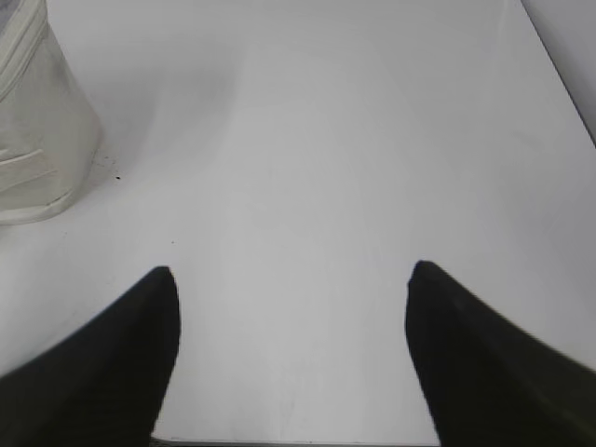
depth at the bag seen at (42, 140): 33.7 centimetres
point (179, 262) distance from viewpoint: 37.4 centimetres
point (548, 206) depth estimate: 40.1 centimetres
Euclidean distance point (508, 335) to the bag seen at (42, 140): 34.7 centimetres
distance from camera to point (336, 348): 32.9 centimetres
point (47, 205) vs point (508, 335) nearer: point (508, 335)
